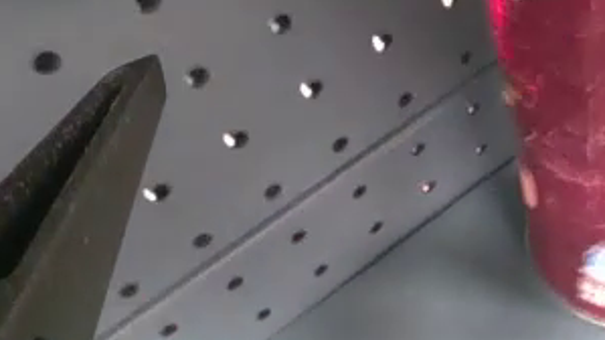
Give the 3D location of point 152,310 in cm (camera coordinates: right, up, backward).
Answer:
(-4.3, -4.1, -20.2)

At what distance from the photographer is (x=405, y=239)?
0.809ft

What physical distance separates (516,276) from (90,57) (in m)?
0.158

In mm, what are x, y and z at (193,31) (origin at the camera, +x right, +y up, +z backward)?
(-25, 32, -152)

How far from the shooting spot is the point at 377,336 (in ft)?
0.753

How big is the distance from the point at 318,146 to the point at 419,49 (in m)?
0.041

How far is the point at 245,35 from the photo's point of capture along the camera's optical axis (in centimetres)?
16.0

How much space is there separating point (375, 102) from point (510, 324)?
3.51 inches

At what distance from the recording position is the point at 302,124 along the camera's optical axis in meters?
0.187

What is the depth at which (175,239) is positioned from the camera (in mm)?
190

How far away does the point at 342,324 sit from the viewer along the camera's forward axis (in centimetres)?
23.6

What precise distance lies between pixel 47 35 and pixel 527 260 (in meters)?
0.171

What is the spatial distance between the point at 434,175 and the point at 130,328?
11.0 centimetres

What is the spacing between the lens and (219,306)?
0.709 feet

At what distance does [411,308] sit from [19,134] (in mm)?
141

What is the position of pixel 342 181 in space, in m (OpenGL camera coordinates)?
(0.013, -0.003, -0.210)

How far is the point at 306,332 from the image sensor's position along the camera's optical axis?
0.780 ft

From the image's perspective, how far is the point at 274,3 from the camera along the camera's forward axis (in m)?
0.158
